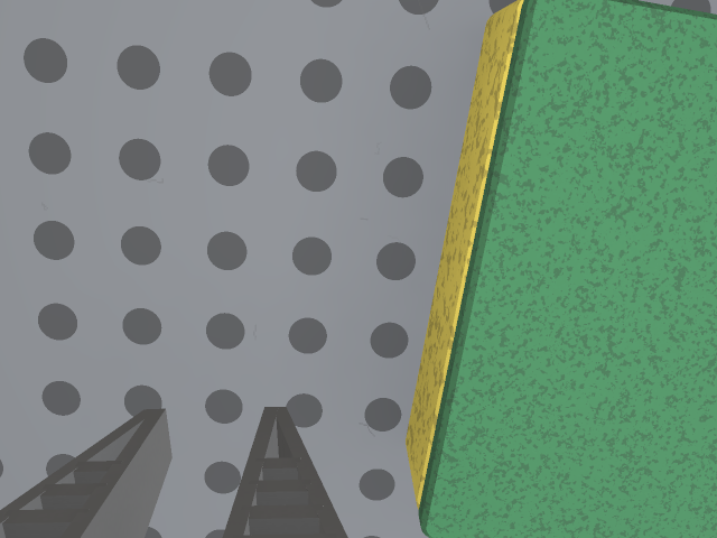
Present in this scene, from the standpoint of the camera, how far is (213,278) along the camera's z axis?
15.1 centimetres

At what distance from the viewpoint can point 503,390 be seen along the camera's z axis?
0.121 meters

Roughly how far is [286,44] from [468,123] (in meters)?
0.042

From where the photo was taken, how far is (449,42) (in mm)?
139

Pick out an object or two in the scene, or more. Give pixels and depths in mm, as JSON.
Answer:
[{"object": "sponge", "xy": [627, 275], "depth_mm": 116}]

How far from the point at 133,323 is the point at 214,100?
2.15 inches

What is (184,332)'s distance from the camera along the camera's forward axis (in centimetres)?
15.4

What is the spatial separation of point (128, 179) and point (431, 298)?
0.073 meters

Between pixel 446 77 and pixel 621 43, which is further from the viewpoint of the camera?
pixel 446 77

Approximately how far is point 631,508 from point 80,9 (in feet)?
0.490

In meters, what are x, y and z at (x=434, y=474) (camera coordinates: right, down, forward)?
(0.014, 0.039, 0.125)

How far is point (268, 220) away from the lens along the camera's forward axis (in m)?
0.148

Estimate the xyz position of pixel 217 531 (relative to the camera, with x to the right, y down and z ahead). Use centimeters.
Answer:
(-3.6, 6.7, 16.7)

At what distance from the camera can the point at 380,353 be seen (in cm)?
15.6

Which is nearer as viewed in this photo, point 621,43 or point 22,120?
point 621,43

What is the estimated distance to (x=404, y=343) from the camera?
0.512 ft

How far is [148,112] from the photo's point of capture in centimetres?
14.1
